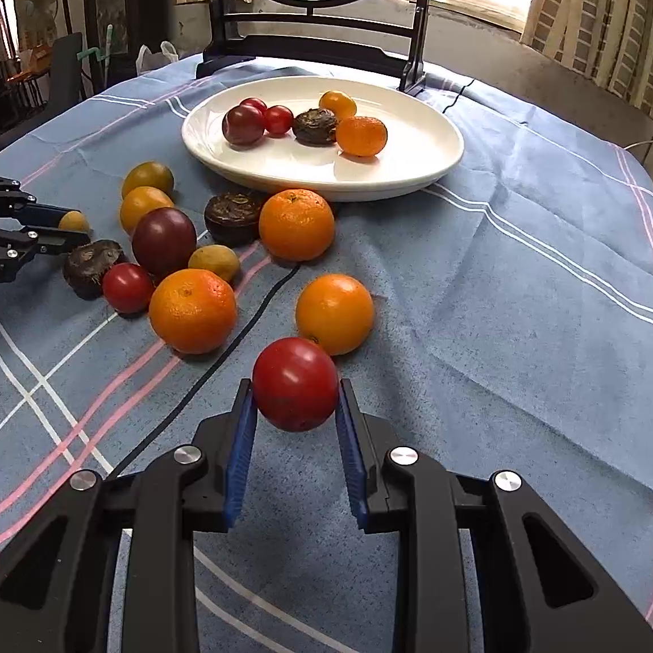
Input: Is it false that the small orange fruit at [333, 312] is closer to the camera than the red tomato at [295, 379]?
Output: yes
Input: Suppose the lens is sharp at the distance of the red tomato at [295, 379]. Is the small orange fruit at [333, 312] blurry from being behind the focus or in front of the focus?
Output: behind the focus
